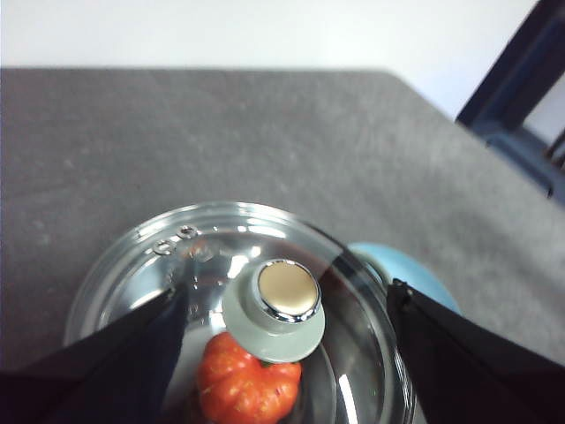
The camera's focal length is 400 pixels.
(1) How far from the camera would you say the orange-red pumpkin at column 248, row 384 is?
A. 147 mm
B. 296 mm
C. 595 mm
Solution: B
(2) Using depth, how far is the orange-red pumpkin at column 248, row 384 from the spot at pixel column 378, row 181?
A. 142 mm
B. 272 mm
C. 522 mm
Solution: C
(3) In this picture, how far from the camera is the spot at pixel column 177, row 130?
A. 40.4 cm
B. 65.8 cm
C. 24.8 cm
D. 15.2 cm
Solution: B
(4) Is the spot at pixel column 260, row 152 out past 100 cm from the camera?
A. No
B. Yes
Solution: A
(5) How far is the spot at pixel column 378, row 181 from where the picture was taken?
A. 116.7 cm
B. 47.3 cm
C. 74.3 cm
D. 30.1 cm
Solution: C
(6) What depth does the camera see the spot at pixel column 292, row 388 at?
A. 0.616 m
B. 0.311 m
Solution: B
